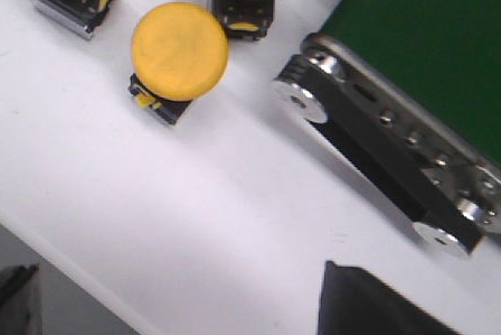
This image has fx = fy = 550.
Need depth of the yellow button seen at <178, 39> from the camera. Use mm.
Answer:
211 mm
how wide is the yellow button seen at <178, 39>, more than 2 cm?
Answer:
yes
